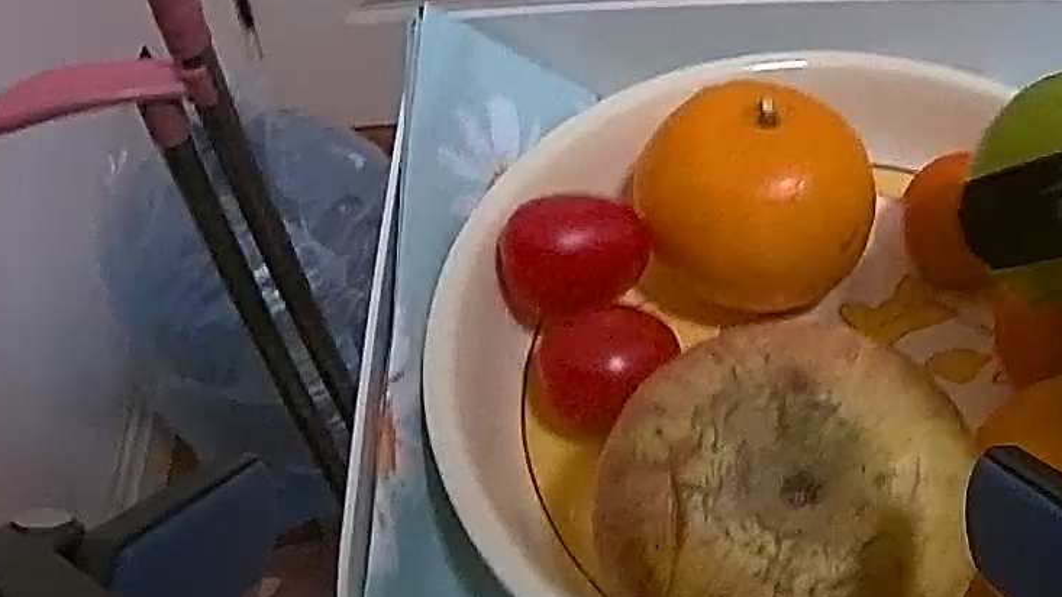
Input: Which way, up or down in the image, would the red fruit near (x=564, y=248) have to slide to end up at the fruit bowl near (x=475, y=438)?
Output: down
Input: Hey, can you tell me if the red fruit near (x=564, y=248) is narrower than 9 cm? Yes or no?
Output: yes
